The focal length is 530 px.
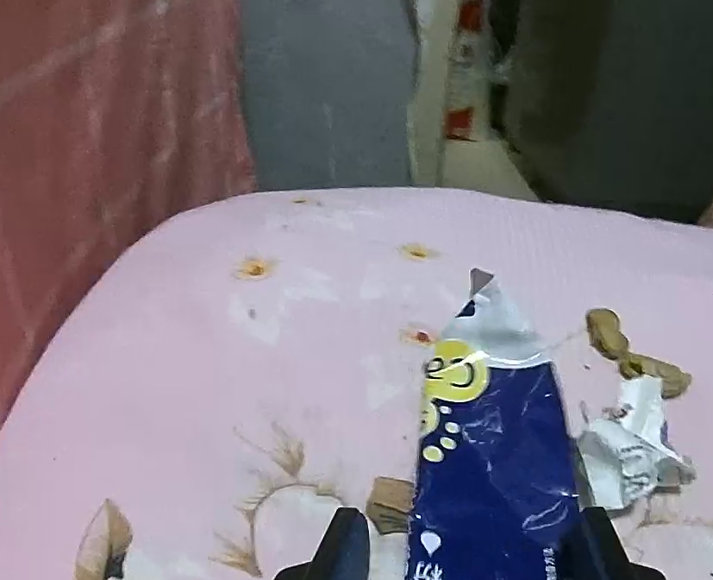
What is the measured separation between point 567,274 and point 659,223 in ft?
0.324

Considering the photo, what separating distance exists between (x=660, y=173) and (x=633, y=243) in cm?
99.7

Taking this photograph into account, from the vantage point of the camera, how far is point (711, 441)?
0.146 meters

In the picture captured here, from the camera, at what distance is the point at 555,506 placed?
0.366 feet

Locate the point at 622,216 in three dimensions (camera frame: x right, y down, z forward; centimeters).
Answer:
(14.7, -4.7, 27.1)

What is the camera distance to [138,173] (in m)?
0.326

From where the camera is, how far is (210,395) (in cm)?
16.5

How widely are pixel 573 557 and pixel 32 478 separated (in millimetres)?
164

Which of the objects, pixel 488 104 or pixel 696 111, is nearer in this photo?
pixel 696 111

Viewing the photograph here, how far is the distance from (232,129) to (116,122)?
0.726ft

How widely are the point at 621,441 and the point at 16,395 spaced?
0.774ft

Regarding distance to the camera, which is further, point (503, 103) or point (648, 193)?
point (503, 103)

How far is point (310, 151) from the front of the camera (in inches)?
26.00

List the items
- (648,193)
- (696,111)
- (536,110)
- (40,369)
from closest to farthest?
(40,369) < (696,111) < (648,193) < (536,110)

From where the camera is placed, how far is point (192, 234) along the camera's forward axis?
0.801 ft

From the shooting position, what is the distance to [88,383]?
0.571ft

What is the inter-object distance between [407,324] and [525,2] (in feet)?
4.468

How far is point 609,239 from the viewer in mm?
247

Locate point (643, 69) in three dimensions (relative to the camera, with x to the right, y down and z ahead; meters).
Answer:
(0.541, -0.474, 0.890)

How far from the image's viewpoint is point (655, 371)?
0.174 meters

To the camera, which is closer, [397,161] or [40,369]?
[40,369]

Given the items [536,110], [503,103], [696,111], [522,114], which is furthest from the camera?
[503,103]

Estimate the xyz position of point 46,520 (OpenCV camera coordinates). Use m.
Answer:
(-0.099, 0.062, 0.130)
